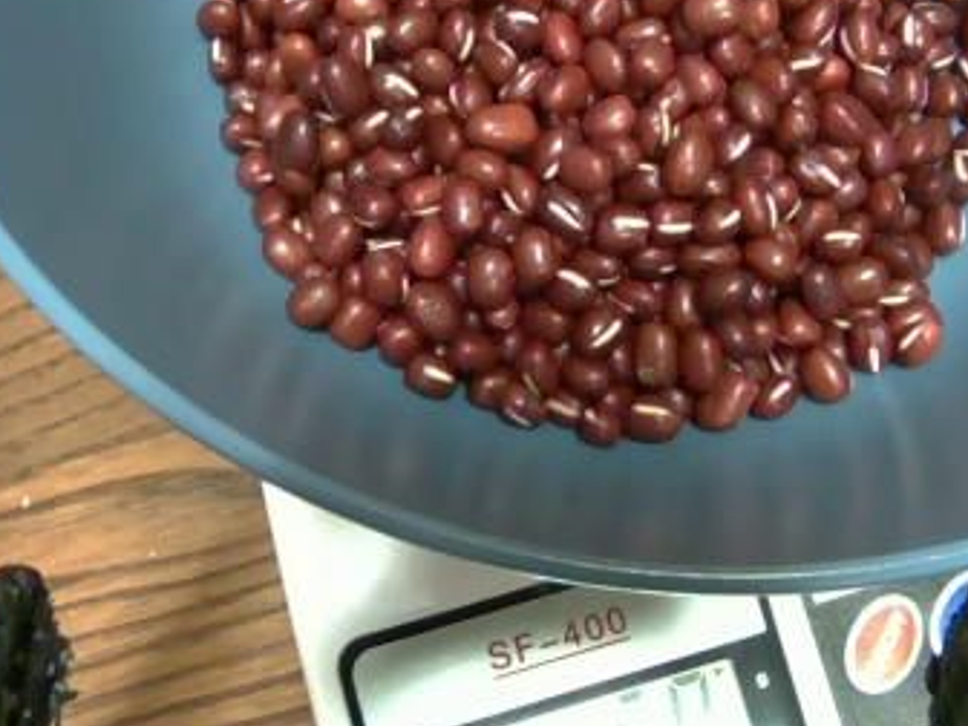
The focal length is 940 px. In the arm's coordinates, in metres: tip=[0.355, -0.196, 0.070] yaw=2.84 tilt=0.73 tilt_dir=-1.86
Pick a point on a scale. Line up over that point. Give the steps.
Scale: at (525, 692)
Going straight down, the gripper lands at: (514, 601)
Gap right in the image ~ 0.002 m
Gap up in the image ~ -0.014 m
Image right, in the arm's axes = (cos(yaw), sin(yaw)) = (cos(2.84), sin(2.84)) = (-0.955, 0.297)
Image up, in the arm's axes = (-sin(yaw), cos(yaw)) = (-0.297, -0.955)
Move = gap right * image right + gap up * image up = 0.002 * (-0.955, 0.297) + (-0.014) * (-0.297, -0.955) = (0.002, 0.014) m
Goal = tip + move = (0.355, -0.196) + (0.002, 0.014) = (0.357, -0.182) m
Length of the move = sqrt(0.002**2 + 0.014**2) = 0.014 m
Lined up already (within 0.02 m)? 0.014 < 0.02, so yes
